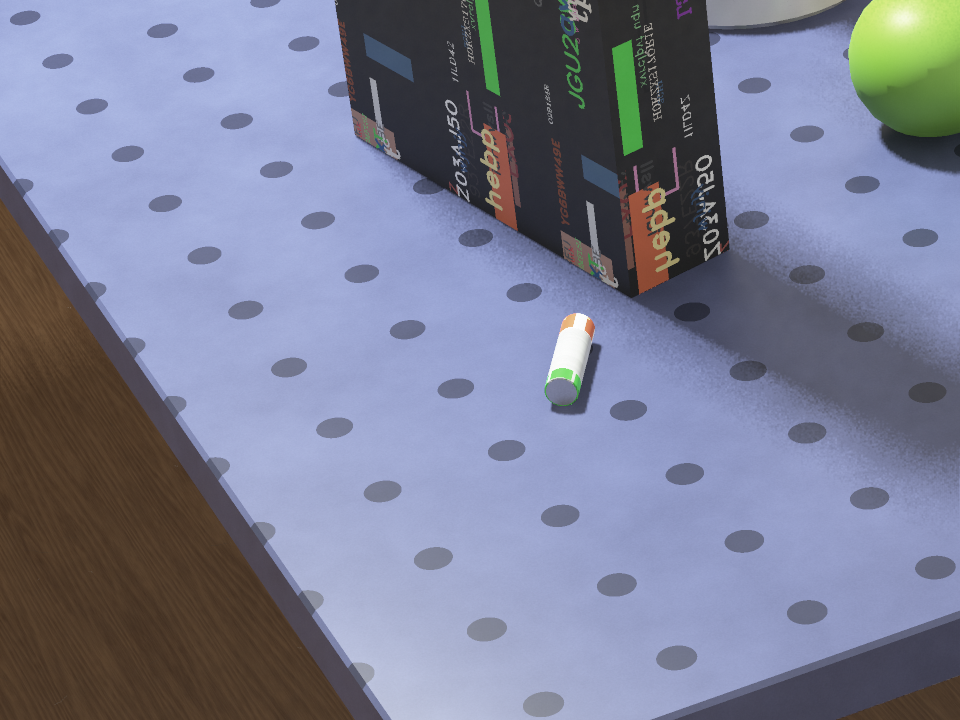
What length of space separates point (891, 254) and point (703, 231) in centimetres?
8.1

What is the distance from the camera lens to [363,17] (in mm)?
1840

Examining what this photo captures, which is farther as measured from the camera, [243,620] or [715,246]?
[243,620]

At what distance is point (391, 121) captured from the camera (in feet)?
6.099

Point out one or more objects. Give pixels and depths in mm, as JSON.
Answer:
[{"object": "battery", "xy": [569, 359], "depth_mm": 1683}]

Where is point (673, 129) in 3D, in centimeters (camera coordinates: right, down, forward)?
(8.2, -9.8, 172.1)

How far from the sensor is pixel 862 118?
6.082 feet

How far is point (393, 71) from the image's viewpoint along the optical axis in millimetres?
1838

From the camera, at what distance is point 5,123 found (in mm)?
1946

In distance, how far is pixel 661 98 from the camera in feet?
5.610

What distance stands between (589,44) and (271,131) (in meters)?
0.265

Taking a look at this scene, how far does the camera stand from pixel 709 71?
1721mm

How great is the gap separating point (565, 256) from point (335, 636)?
0.914ft

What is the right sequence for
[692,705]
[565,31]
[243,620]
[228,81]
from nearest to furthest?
[692,705], [565,31], [228,81], [243,620]

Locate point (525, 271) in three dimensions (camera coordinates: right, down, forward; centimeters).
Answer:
(2.0, -3.9, 177.4)

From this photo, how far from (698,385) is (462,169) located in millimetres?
196

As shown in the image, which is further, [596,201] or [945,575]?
[596,201]

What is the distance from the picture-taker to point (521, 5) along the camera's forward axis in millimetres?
1720
